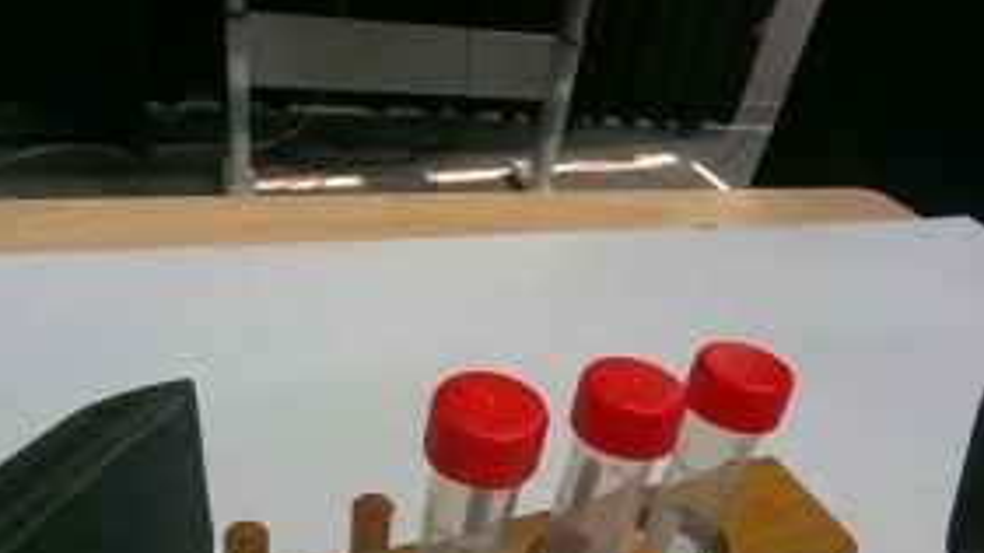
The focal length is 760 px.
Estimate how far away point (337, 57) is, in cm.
162.8
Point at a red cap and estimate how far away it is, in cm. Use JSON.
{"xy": [488, 414], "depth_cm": 12.9}
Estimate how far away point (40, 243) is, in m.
0.407
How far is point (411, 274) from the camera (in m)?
0.413
